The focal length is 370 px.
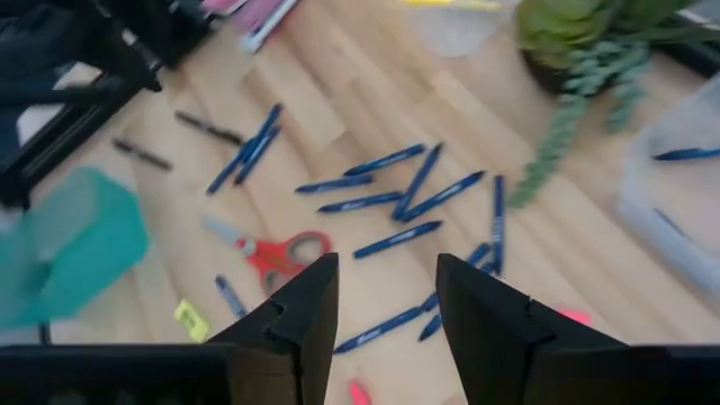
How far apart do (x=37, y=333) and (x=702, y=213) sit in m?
0.728

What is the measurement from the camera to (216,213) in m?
0.430

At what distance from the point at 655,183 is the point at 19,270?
70.5 centimetres

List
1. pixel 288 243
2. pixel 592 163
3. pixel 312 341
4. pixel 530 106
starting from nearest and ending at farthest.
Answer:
pixel 312 341 → pixel 592 163 → pixel 530 106 → pixel 288 243

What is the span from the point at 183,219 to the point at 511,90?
394 mm

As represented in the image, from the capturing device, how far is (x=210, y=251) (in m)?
0.417

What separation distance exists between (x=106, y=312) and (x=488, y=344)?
514 mm

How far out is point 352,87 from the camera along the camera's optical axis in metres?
0.415

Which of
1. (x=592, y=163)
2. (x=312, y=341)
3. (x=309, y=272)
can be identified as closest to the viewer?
(x=312, y=341)

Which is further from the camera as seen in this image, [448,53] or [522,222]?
[448,53]

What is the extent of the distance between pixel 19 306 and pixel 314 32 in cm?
49.6

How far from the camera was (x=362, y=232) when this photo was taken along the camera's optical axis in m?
0.357

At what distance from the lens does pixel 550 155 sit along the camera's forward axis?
0.308 m

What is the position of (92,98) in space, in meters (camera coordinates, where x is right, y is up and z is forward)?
(-0.391, 0.159, 0.536)

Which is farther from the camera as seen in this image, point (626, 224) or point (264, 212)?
point (264, 212)

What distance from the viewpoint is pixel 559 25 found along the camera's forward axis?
268 mm

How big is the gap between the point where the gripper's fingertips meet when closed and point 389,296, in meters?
0.230

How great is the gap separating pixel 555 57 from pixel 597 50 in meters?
0.027

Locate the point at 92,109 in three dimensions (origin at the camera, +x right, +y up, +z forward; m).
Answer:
(-0.406, 0.148, 0.557)

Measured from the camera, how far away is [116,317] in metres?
0.439

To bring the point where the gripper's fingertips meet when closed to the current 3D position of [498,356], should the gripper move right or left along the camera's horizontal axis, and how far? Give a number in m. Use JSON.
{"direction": "right", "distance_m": 0.017}

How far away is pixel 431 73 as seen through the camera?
0.383 m

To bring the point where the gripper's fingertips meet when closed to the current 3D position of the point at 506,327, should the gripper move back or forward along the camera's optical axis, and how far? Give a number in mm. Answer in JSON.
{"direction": "back", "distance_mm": 42}

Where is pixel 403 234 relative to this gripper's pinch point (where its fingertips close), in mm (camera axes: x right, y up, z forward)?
(33, -8, 228)

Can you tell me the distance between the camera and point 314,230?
37.7 cm

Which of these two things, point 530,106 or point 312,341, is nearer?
point 312,341

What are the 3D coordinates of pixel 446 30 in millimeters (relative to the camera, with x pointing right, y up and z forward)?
(97, 188, 391)
